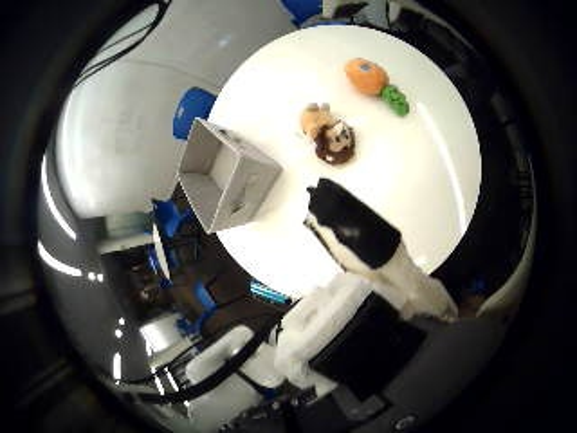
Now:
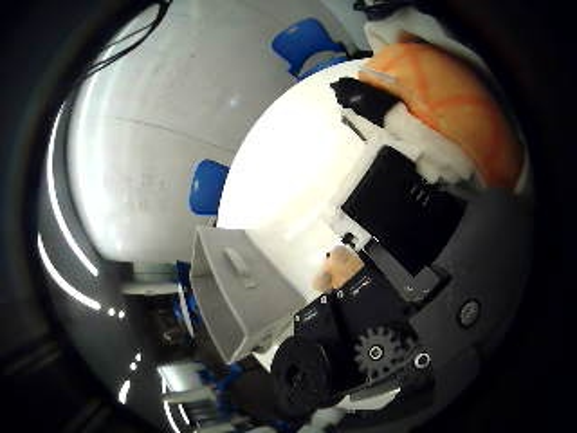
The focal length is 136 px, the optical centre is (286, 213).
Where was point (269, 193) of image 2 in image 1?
[260, 98]
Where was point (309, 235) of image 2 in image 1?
[288, 119]
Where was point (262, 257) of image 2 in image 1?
[248, 142]
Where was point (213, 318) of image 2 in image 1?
[198, 199]
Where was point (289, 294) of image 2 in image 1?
[269, 159]
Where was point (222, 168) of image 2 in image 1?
[209, 97]
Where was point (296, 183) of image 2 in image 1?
[283, 89]
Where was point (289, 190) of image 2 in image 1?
[277, 94]
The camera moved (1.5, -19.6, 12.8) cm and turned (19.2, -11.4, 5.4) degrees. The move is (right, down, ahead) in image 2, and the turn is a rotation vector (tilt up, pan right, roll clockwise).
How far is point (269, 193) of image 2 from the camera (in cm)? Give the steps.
In image 1: (260, 98)
Lens distortion: too large to triangulate
Depth by eye ≈ 39.0 cm
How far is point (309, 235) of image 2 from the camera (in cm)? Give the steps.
In image 1: (288, 119)
Lens distortion: too large to triangulate
Depth by eye ≈ 28.7 cm
